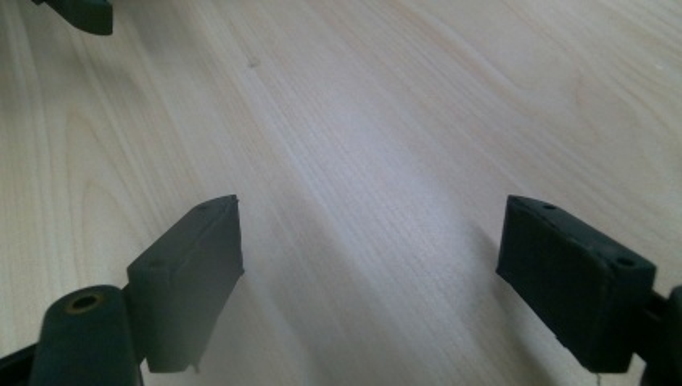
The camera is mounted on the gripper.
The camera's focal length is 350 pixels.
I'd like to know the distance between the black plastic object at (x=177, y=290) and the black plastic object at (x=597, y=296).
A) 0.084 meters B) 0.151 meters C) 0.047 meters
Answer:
A
